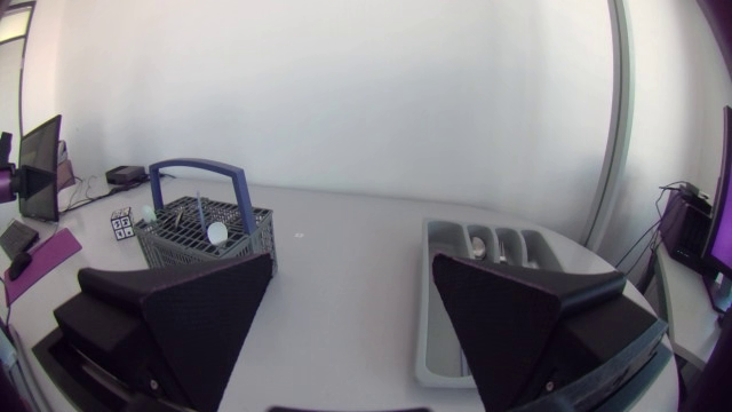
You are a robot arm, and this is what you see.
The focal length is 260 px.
From where the picture was taken, the point at 447,63 is about 63.1 cm away.
From where the picture was taken, the point at 349,185 is about 81.0 cm away.
From where the picture was taken, the point at 295,362 is about 27.0 cm away.
From where the picture was taken, the tray at 426,303 is about 32.1 cm away.
From where the picture was taken, the point at 307,185 is about 83.4 cm away.
From where the picture was taken, the point at 320,361 is about 27.6 cm away.
From the viewpoint of this photo, the point at 337,278 is 43.5 cm away.
The direct distance between the tray at 426,303 and the point at 349,185 works out to 53.1 cm.
